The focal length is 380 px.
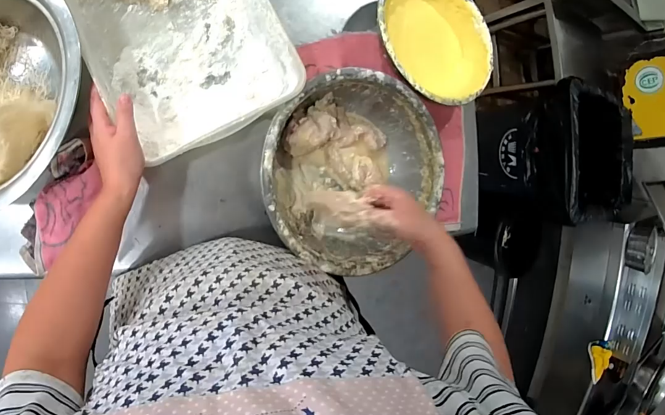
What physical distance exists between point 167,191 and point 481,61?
1.926 feet

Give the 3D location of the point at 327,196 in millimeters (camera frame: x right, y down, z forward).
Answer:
(-7, -16, 531)

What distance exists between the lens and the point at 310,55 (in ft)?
1.867

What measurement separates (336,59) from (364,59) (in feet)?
0.172

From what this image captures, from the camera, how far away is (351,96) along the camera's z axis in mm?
574

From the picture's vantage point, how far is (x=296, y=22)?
56.4cm

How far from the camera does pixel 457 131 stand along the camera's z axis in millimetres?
698

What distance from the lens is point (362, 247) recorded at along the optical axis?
59.2 centimetres

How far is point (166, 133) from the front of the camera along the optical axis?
0.484 m

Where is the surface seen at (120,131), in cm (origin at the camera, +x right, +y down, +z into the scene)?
(-23.2, -8.4, 36.8)

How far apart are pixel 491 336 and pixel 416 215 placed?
0.183 metres

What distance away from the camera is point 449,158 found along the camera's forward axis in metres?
0.697

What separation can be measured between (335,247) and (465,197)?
31.2 cm

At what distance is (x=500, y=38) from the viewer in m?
1.502

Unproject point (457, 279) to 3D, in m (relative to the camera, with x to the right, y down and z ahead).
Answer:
(0.153, 0.085, 0.435)

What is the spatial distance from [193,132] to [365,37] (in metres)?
0.332

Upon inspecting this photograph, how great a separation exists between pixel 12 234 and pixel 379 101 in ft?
2.000

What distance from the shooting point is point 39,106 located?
0.385 meters
